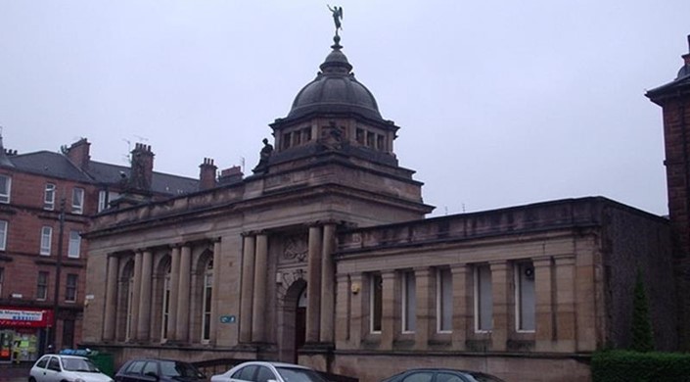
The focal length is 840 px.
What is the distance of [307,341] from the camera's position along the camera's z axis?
3044cm

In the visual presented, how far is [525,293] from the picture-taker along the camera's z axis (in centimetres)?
2452

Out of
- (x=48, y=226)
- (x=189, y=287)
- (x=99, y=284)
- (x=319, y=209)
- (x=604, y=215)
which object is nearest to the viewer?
(x=604, y=215)

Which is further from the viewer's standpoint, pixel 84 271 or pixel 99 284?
pixel 84 271

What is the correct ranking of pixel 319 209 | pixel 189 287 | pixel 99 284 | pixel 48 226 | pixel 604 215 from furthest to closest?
pixel 48 226 > pixel 99 284 > pixel 189 287 > pixel 319 209 > pixel 604 215

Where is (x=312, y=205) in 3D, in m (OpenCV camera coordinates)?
(-1.18, 0.52, 30.67)

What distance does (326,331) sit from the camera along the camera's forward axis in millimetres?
29734

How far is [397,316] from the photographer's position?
2784 centimetres

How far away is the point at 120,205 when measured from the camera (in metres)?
44.5

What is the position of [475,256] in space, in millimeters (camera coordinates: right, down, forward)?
(3921, 1960, 25359)

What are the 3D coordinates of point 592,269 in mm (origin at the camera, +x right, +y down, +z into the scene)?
(6599, 2100, 22438)

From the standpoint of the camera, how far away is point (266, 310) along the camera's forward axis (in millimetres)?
32781

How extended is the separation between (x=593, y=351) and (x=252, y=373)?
29.3 ft

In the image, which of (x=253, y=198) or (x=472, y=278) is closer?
(x=472, y=278)

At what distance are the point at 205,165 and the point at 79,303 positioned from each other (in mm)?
14084

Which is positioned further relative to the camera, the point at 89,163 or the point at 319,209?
the point at 89,163

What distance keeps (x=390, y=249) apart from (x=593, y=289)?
25.1 ft

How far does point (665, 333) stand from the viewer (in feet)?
83.2

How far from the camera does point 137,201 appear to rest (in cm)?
4447

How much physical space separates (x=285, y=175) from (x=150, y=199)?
16541mm

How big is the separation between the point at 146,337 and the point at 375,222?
14.3m

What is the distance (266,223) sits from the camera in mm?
32688

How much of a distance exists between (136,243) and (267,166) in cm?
1084
